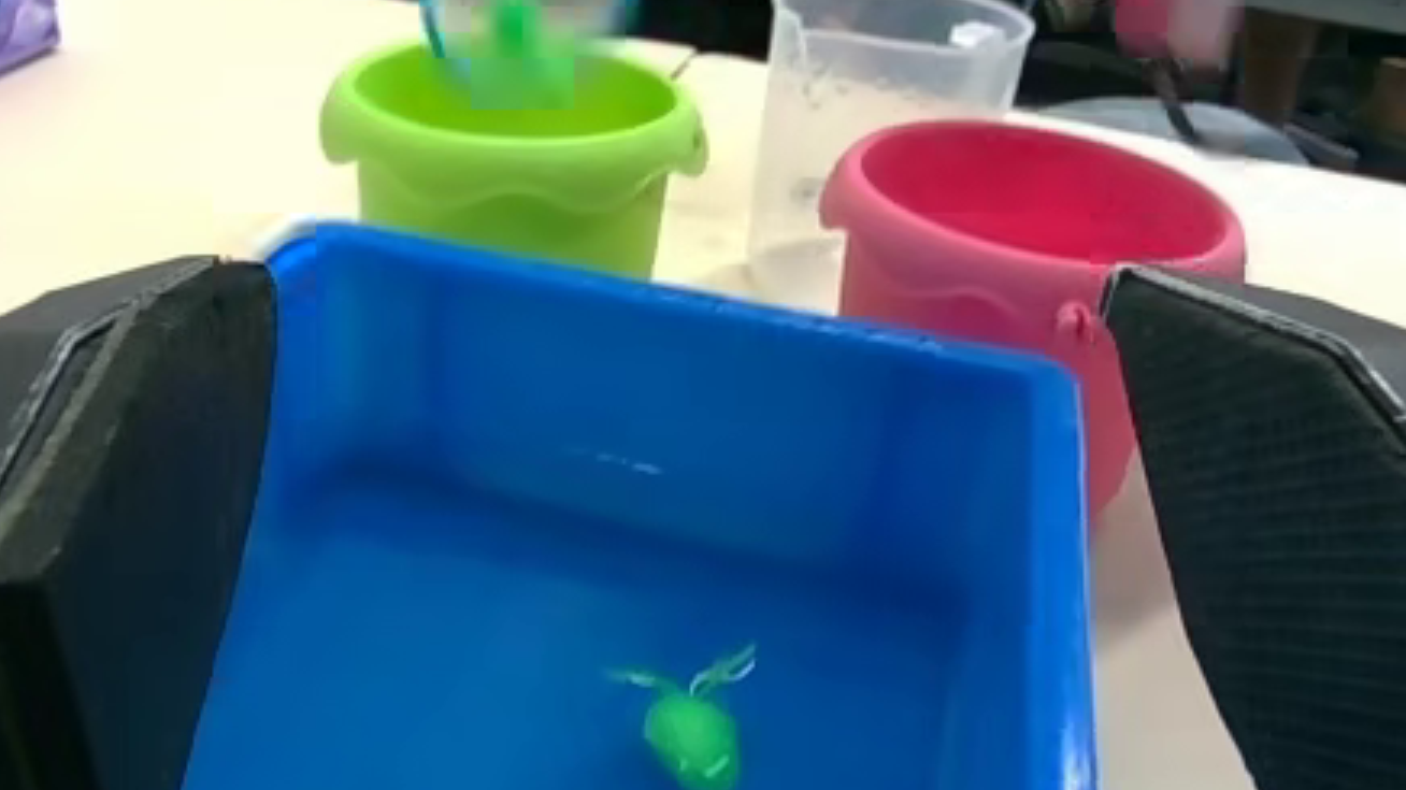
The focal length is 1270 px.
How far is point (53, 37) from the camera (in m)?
0.664
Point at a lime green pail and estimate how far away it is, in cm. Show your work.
Position in the image: (556, 182)
Opposite edges: (323, 108), (668, 176)
Apparent size = √((668 − 323)² + (176 − 108)²) = 352 px
Actual size ≈ 9.8 cm
Depth = focal length × actual size ÷ apparent size = 1270 × 9.8 ÷ 352 = 35.4 cm
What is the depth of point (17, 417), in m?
0.064
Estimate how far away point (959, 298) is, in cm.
30.8
